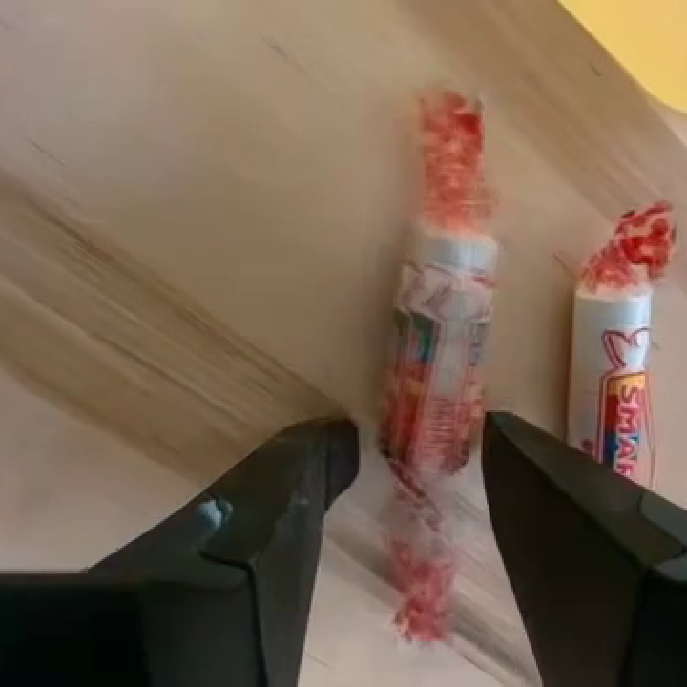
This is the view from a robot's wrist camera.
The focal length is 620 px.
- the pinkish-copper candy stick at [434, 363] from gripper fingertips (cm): 1.9
